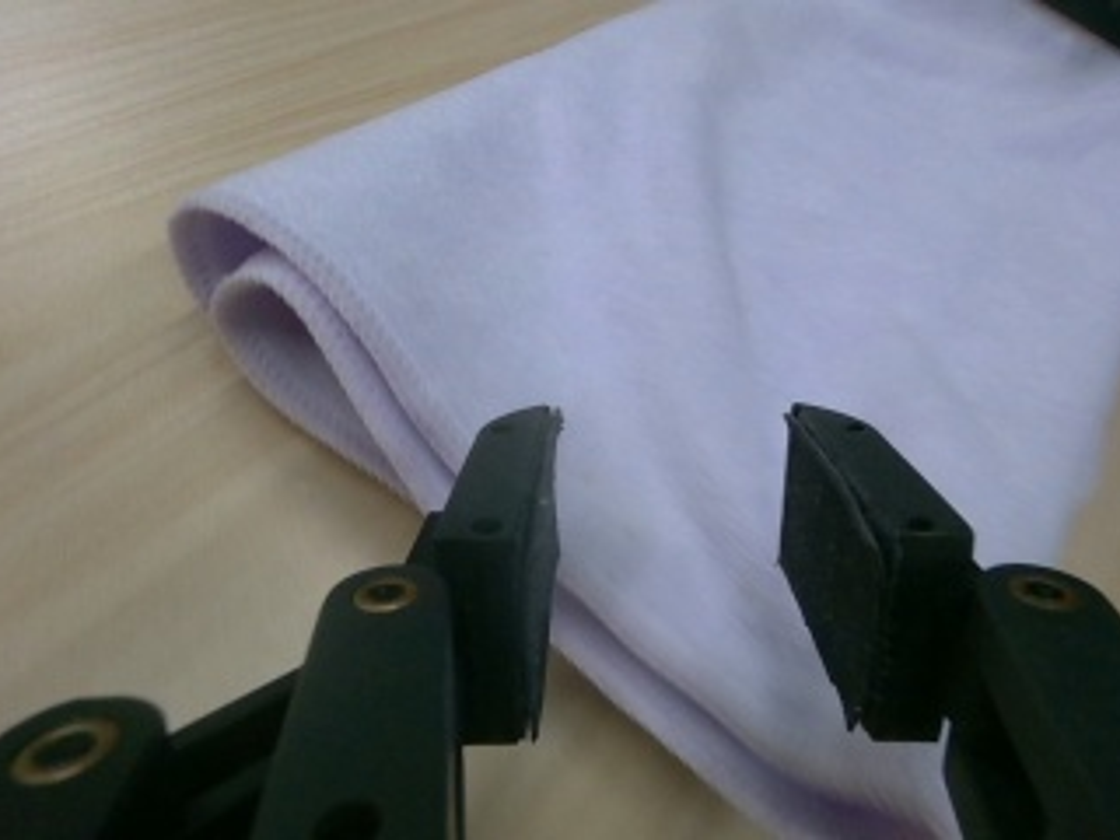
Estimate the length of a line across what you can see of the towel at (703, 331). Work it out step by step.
Physical size ≈ 22.0 cm
Opposite edges: (268, 161), (1089, 483)
Size in the image = √((1089 - 268)² + (483 - 161)²) = 882 px
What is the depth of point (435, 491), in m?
0.13
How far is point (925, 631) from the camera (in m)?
0.07
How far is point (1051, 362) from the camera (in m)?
0.22
